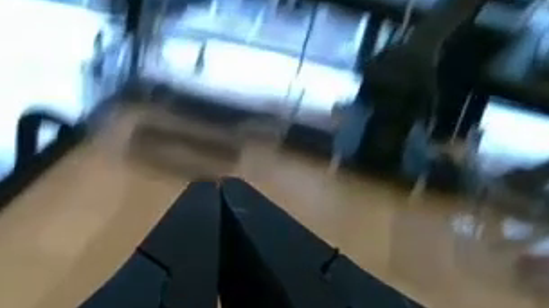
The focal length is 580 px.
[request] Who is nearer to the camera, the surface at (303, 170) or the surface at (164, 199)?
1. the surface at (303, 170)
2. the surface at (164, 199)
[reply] 2
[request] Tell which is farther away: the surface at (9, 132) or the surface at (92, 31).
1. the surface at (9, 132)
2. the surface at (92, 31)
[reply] 2
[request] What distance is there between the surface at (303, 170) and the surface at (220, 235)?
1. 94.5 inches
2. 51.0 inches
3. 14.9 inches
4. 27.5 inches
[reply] 4
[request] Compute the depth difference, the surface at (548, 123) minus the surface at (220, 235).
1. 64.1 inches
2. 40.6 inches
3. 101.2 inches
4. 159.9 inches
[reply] 2
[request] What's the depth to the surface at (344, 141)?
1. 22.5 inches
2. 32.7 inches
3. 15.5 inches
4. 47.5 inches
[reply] 2
